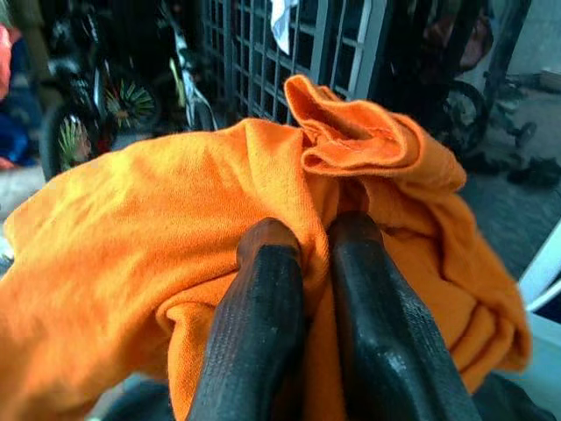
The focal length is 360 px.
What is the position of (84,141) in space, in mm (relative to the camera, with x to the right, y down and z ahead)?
(-673, -219, 1222)

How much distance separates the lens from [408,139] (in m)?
0.079

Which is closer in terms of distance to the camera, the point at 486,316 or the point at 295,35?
the point at 486,316

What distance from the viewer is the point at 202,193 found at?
0.111m

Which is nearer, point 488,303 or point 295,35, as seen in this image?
point 488,303

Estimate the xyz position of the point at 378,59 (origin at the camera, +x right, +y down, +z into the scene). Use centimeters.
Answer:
(24.1, -35.5, 86.1)

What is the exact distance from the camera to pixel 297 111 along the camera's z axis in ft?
0.331

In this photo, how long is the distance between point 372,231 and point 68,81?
4.601ft

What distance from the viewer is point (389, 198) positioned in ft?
0.329

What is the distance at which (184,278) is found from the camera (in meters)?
0.099

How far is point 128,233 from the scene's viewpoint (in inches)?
4.28

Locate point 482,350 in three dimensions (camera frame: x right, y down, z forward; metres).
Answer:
(0.061, 0.044, 0.106)

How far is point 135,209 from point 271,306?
0.225ft

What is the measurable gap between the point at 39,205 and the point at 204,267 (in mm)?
79

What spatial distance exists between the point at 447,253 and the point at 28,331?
0.441ft

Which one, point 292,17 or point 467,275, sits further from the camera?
point 292,17

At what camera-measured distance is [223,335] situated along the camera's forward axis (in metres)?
0.060

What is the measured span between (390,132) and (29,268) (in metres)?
0.114

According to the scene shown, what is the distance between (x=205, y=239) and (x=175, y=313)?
0.022 m

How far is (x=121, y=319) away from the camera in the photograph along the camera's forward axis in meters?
0.102

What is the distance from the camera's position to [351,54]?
96.3cm
